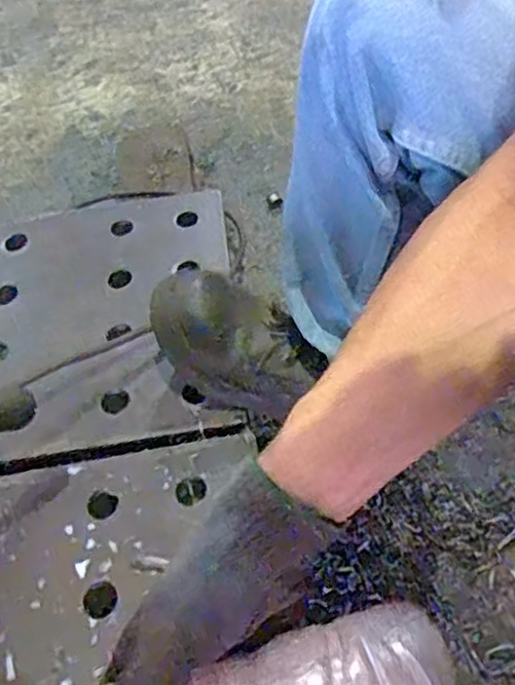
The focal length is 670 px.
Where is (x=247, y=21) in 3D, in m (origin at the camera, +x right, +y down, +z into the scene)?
(-0.019, -0.578, 1.145)

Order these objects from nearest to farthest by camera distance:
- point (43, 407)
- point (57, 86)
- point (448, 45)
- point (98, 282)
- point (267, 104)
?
point (448, 45) < point (43, 407) < point (98, 282) < point (267, 104) < point (57, 86)

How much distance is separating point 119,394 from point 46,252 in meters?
0.211

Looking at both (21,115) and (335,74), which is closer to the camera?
(335,74)

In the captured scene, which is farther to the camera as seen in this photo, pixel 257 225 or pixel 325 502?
pixel 257 225

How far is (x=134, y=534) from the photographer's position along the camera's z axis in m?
0.577

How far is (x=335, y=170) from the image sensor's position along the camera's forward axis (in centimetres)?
42.0

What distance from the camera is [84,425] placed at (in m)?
0.637

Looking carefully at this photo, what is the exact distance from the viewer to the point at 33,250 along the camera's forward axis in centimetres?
75.9

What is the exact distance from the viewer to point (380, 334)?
350mm

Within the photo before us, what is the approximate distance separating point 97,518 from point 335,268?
292 millimetres

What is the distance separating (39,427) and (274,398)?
219 millimetres

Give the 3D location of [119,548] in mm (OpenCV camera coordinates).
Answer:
(-109, 161, 573)

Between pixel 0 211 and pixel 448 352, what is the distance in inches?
30.94

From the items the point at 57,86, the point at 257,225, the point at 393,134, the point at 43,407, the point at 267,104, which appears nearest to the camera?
the point at 393,134

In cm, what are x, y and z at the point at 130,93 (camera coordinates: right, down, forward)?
(-21.0, -41.0, 107.0)

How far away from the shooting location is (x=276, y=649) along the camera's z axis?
14.12 inches

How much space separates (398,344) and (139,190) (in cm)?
61.7

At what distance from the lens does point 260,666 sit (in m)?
0.350

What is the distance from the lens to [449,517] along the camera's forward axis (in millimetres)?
648

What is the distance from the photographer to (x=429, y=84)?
13.20 inches

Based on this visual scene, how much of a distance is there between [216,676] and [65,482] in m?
0.300

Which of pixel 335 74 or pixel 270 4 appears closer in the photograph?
pixel 335 74
